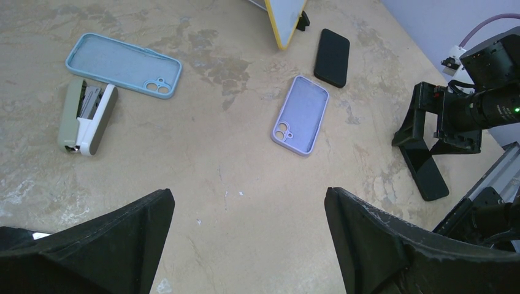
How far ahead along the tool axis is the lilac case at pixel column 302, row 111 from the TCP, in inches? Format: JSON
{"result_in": 11.4}

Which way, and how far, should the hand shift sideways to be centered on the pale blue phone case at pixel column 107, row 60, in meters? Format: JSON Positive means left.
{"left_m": 0.230}

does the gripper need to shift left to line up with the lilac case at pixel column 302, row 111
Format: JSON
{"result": false}

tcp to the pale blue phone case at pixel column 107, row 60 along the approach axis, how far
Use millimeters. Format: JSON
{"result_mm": 286}

